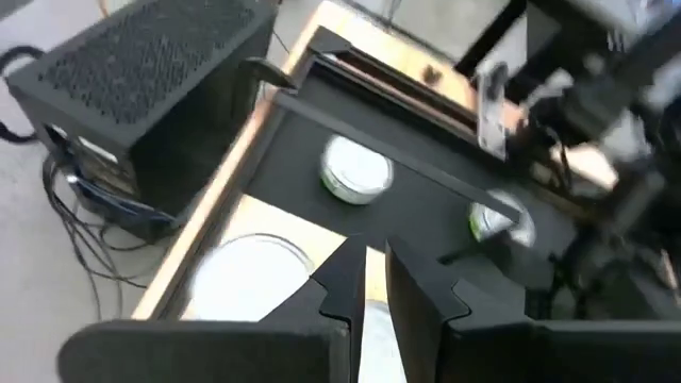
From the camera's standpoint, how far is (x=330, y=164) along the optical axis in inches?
15.64

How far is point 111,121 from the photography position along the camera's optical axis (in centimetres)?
64.0

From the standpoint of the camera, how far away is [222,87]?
892 mm

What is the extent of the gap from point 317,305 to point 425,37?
2.279 metres

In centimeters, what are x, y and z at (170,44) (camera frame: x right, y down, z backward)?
(-38.7, -33.8, -76.7)

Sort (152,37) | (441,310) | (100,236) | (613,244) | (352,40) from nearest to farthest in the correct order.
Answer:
(441,310)
(613,244)
(352,40)
(152,37)
(100,236)

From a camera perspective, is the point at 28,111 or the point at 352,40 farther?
the point at 28,111

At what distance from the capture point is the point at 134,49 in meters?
0.726

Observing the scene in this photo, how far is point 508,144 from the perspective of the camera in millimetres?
544

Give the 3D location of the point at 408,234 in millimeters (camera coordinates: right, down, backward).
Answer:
(81, 50, -429)

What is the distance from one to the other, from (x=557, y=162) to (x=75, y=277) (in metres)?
1.190

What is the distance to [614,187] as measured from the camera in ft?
1.007

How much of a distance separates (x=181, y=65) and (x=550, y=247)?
795 millimetres

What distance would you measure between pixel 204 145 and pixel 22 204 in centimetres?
55.4

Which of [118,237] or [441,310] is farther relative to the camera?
[118,237]

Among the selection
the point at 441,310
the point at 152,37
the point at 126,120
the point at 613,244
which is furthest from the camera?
the point at 152,37

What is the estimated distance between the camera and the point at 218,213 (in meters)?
0.335

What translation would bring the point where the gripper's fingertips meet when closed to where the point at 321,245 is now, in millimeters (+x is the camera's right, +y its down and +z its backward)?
(-30, 29, -218)

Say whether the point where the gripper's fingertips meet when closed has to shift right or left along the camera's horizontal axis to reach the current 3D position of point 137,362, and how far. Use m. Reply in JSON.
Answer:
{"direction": "left", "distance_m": 0.032}

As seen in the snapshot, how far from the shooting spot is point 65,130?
26.55 inches

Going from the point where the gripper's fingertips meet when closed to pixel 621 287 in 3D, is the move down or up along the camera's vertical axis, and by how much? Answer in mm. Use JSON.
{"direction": "down", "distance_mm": 55}

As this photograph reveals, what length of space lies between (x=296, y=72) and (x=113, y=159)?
1.529 feet

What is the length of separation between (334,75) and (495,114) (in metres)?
0.279

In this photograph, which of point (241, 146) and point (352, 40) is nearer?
point (241, 146)

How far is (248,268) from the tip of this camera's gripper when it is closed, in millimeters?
189

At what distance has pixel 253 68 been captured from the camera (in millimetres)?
424

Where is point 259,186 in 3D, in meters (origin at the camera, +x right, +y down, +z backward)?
(-0.093, -0.009, -0.383)
